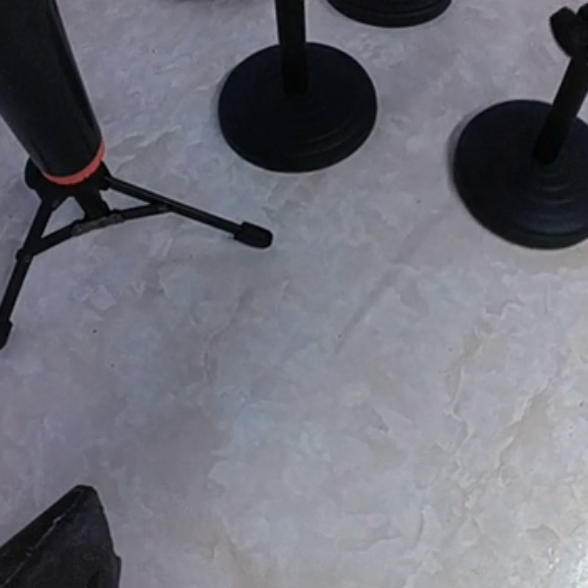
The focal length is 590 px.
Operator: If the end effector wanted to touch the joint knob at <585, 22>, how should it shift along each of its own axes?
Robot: 11.1 centimeters right, 6.5 centimeters up, 20.4 centimeters forward
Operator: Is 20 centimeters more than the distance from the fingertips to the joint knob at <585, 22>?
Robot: No
